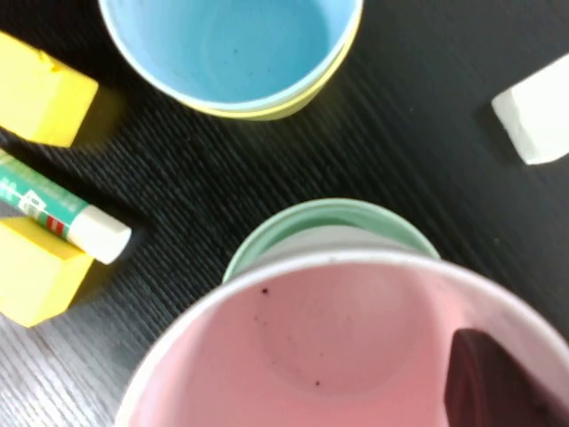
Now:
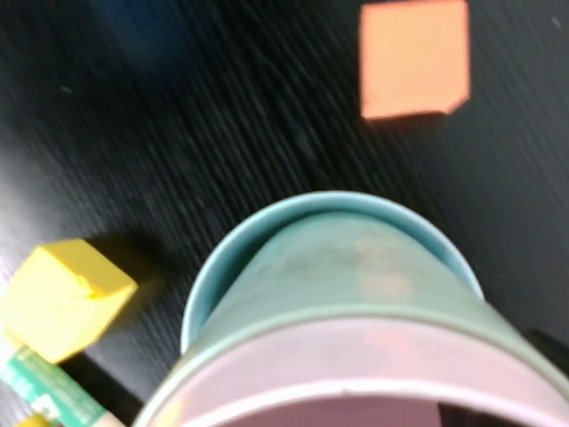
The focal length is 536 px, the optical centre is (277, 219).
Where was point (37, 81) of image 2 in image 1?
out of view
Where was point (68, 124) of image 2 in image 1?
out of view
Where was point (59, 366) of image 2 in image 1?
[39, 174]
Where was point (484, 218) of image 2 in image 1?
out of view
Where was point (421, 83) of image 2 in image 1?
out of view
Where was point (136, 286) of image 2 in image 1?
[98, 82]
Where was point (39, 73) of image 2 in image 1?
out of view
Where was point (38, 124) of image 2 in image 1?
out of view
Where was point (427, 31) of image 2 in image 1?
out of view
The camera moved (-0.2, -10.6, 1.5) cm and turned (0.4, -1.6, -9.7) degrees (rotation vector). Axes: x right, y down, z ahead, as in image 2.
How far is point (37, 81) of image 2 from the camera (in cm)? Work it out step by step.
In image 1: out of view, so can't triangulate
Depth ≈ 24.0 cm
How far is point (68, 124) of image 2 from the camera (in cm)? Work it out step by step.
In image 1: out of view, so can't triangulate
Depth ≈ 23.9 cm
